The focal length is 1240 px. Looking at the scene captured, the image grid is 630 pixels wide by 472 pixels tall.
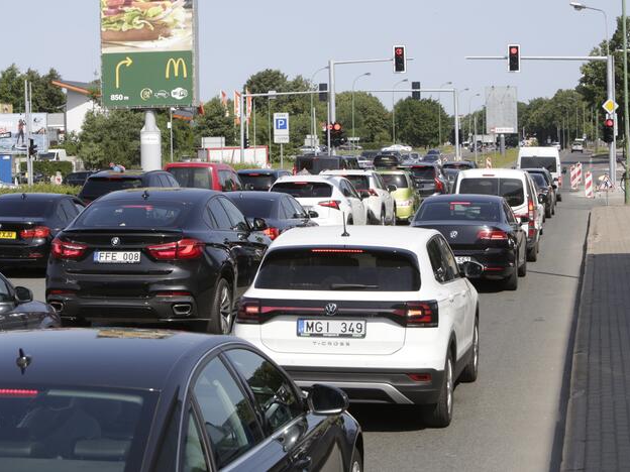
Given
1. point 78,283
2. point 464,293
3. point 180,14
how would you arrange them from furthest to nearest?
point 180,14
point 78,283
point 464,293

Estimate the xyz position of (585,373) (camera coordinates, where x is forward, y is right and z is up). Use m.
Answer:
(11.18, 2.42, -1.24)

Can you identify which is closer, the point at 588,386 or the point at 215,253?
the point at 588,386

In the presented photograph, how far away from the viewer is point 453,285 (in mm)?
10083

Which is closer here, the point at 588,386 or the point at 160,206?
the point at 588,386

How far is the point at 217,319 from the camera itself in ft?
44.1

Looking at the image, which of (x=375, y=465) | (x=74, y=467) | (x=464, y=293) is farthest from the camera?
(x=464, y=293)

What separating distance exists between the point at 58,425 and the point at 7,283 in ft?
19.3

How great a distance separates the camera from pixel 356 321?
8.92 metres

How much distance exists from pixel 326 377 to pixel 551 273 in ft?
46.7

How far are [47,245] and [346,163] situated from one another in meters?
25.8

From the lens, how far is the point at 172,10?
44.2m

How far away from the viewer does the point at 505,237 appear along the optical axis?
18.7 m

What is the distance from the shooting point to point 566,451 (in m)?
8.09

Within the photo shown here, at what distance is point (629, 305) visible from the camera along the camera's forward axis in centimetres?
1654

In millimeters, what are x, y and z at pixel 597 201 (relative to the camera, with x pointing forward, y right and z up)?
(51215, 11585, 1431)

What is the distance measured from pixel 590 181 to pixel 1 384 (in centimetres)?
4885

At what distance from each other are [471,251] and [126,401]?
14935mm

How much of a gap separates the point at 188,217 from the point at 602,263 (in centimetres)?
1126

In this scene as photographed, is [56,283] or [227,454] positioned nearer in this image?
[227,454]

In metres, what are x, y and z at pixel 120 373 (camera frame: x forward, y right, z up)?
(4.20, -0.66, -0.47)

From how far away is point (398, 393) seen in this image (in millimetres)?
8836

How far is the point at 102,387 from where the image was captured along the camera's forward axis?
13.4ft
